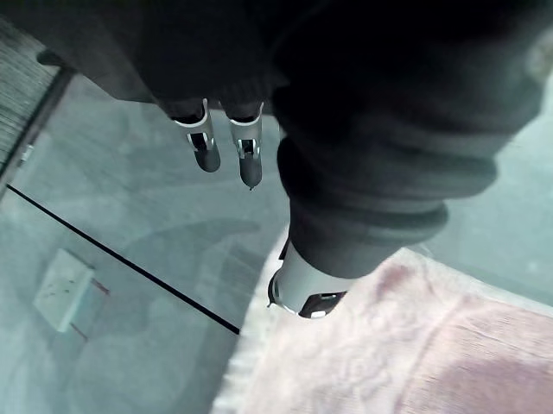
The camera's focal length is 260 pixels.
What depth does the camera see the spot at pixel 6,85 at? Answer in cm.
45
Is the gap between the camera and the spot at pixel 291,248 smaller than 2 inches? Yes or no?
no
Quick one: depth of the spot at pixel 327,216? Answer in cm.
7
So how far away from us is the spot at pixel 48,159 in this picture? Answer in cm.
42
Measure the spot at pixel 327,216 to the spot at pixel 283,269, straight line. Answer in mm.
41
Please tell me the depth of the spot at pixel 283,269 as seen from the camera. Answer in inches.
4
